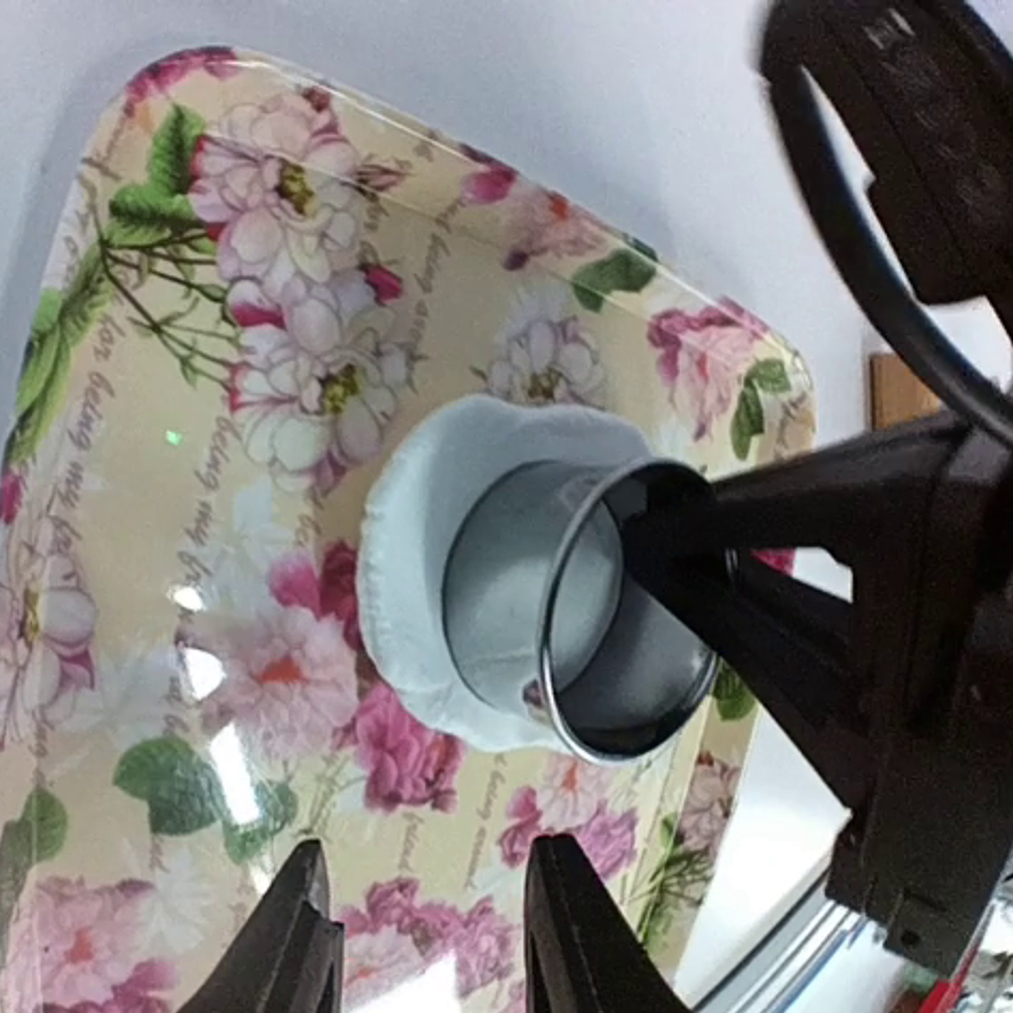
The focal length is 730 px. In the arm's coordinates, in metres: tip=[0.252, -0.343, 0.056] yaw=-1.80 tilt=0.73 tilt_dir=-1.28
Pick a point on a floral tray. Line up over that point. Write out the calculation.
Floral tray: at (118, 535)
Going straight down, the gripper lands at: (290, 752)
Offset right in the image ≈ -0.029 m
Offset up in the image ≈ 0.045 m
Image right, in the arm's axes = (cos(yaw), sin(yaw)) = (cos(-1.80), sin(-1.80)) = (-0.227, -0.974)
Image up, in the arm's axes = (-sin(yaw), cos(yaw)) = (0.974, -0.227)
Move = offset right * image right + offset up * image up = -0.029 * (-0.227, -0.974) + 0.045 * (0.974, -0.227) = (0.050, 0.018) m
New position = tip + move = (0.252, -0.343) + (0.050, 0.018) = (0.302, -0.325) m
Length of the move = sqrt(0.050^2 + 0.018^2) = 0.053 m
Lined up to begin with (within 0.02 m)? 0.053 >= 0.02, so no
